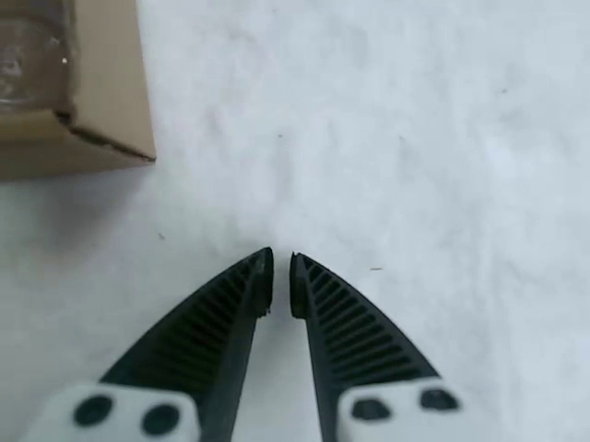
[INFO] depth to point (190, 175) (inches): 6.5
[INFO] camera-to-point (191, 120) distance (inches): 6.6
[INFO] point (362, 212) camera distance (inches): 6.7
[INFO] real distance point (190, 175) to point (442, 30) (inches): 4.8
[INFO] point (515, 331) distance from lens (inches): 6.9
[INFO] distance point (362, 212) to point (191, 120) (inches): 3.1
